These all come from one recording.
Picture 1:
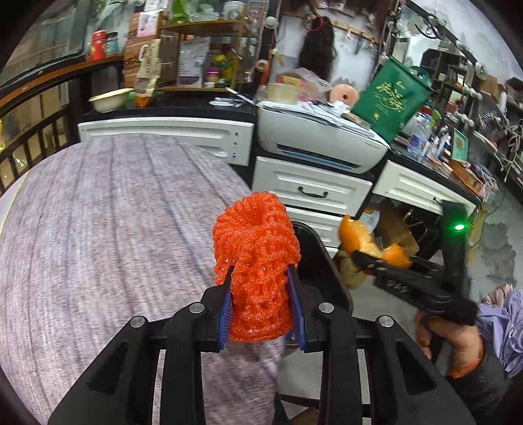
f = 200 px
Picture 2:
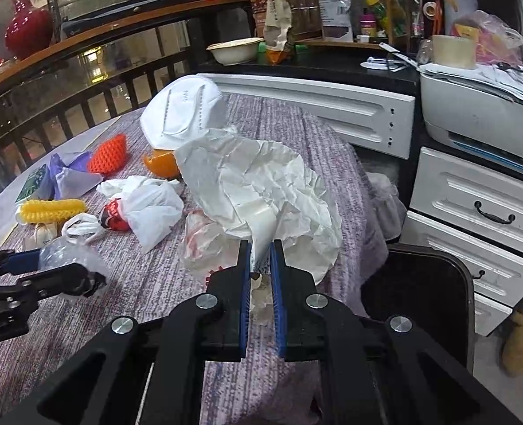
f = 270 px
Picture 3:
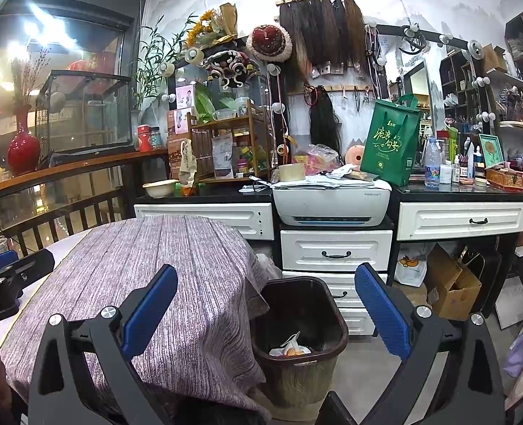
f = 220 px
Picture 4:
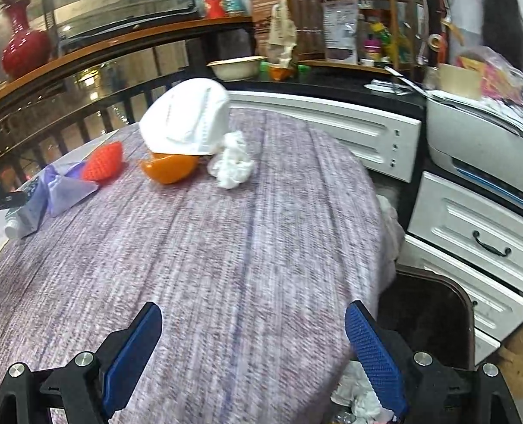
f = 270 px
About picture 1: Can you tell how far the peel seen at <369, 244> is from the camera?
0.24 metres
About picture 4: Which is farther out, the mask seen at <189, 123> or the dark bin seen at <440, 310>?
the dark bin
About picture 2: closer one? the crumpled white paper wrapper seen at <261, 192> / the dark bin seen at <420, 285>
the crumpled white paper wrapper
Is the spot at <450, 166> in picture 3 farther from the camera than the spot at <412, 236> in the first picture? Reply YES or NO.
NO
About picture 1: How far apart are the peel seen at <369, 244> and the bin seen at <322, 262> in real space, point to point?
0.23 metres
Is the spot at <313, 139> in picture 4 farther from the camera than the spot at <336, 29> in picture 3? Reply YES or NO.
NO
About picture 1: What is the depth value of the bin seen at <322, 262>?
0.46 metres
